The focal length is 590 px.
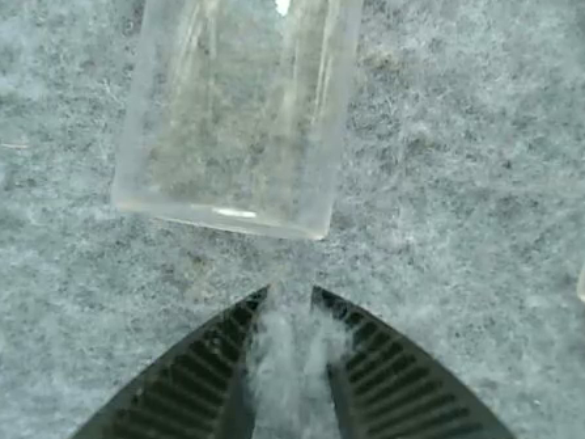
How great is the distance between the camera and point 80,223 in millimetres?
137

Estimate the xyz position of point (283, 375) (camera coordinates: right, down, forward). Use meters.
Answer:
(-0.002, 0.033, 0.126)

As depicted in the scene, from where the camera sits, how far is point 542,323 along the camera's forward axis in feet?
0.43

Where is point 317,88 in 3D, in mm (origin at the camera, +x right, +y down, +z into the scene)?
(6, -30, 136)

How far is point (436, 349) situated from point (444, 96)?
0.188 ft

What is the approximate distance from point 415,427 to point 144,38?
0.10 metres

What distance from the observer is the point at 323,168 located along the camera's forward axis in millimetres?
135

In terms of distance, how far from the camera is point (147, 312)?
135mm

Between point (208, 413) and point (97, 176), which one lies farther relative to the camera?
point (97, 176)

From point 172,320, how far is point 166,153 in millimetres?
38

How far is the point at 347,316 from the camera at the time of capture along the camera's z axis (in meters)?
0.12

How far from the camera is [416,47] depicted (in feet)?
0.44

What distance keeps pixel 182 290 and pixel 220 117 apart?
40 mm

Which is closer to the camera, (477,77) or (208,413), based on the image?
(208,413)

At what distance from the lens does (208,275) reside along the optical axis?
135mm

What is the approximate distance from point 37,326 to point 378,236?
0.262 ft

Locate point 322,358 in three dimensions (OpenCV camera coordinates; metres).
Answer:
(0.006, 0.029, 0.123)

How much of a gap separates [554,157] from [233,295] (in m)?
0.08

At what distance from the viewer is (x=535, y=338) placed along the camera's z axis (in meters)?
0.13

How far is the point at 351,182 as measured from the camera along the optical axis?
134 millimetres
